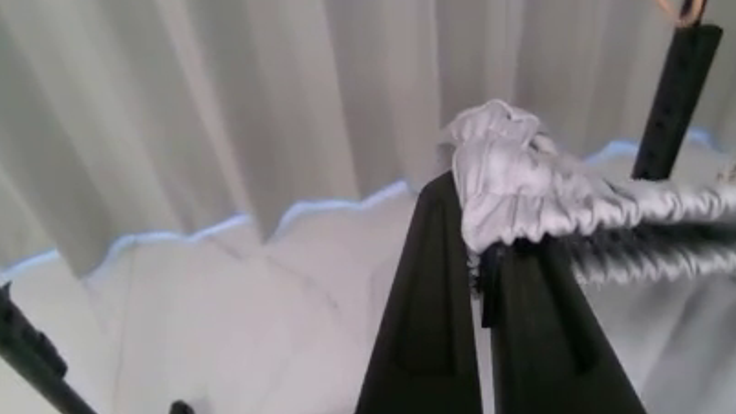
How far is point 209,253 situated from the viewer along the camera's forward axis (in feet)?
4.62

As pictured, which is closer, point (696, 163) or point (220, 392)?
point (220, 392)

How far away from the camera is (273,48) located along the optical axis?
1.18 meters

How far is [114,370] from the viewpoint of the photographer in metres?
1.21

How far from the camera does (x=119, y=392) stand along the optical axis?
3.869 ft

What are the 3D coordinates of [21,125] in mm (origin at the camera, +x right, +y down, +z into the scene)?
(-652, -155, 1178)

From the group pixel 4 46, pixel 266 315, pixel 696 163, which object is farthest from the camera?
pixel 696 163

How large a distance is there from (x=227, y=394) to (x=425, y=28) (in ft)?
2.62

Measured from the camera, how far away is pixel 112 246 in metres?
1.43

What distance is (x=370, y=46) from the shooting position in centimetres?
120.8

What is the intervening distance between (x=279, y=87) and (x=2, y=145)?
52.5cm

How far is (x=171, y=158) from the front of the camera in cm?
130.2

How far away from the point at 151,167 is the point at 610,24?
1026mm

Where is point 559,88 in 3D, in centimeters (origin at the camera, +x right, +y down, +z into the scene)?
(44.3, -27.3, 133.3)

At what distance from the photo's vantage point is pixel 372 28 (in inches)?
46.48

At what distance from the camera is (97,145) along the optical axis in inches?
50.24

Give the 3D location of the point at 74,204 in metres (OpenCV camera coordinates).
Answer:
(-0.619, -0.007, 1.316)

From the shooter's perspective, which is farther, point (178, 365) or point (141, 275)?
point (141, 275)

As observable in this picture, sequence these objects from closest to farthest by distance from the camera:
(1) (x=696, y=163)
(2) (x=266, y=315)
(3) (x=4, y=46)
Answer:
(3) (x=4, y=46) < (2) (x=266, y=315) < (1) (x=696, y=163)

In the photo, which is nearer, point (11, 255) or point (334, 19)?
point (334, 19)

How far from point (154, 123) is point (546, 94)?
0.85 meters

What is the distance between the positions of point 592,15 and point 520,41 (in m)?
0.18

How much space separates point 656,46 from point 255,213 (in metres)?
0.97
